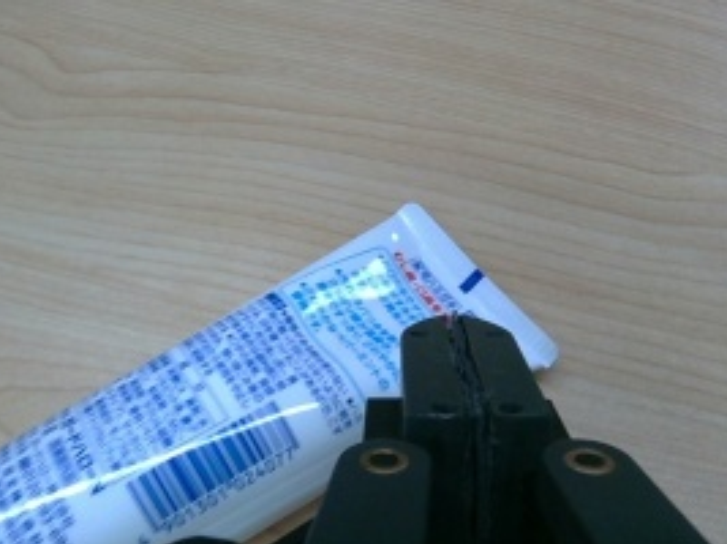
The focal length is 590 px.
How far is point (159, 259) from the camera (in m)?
0.175
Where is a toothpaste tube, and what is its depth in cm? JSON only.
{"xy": [200, 444], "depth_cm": 11.9}
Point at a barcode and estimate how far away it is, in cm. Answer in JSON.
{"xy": [257, 439], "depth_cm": 12.2}
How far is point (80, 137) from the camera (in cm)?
19.9
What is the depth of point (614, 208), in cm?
17.3
